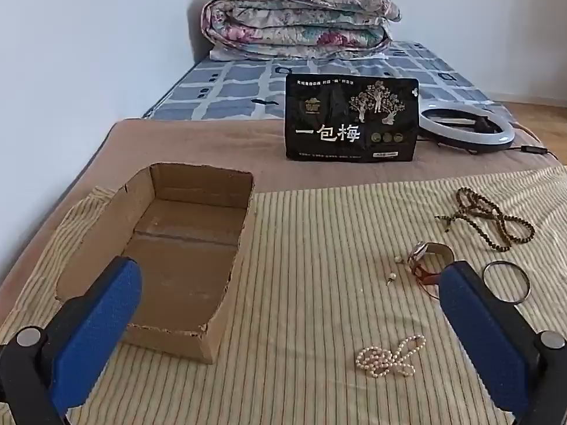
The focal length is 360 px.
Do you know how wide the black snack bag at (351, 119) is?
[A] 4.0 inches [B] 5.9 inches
[B] 5.9 inches
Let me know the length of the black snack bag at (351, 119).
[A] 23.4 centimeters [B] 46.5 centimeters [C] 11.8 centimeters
[A] 23.4 centimeters
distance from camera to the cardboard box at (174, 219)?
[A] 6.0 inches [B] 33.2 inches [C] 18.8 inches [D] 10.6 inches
[C] 18.8 inches
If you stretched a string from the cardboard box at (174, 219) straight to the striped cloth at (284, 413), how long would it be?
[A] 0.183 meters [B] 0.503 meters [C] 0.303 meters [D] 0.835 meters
[C] 0.303 meters
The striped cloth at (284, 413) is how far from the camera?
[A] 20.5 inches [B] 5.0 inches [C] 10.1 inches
[C] 10.1 inches
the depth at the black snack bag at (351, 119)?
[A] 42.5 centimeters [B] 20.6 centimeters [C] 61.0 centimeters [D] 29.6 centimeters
[C] 61.0 centimeters
